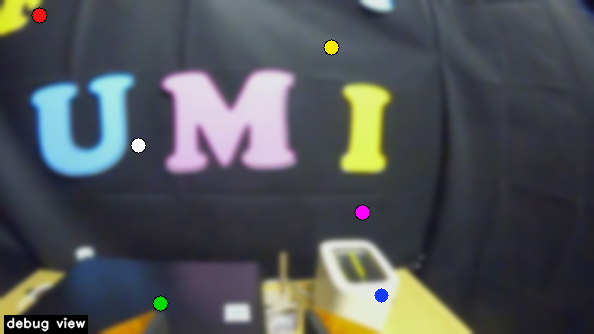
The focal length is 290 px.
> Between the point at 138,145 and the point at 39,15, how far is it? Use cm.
roughly 76.5cm
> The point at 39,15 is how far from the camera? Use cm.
Around 58.7cm.
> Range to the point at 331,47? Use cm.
Looks like 90.1cm.
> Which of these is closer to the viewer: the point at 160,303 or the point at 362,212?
Should be the point at 160,303.
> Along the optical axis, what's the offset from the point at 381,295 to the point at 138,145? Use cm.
The point at 138,145 is farther by 31.0cm.
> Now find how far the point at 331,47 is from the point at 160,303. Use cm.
Around 94.3cm, point to point.
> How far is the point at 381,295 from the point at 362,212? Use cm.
The distance is about 53.7cm.
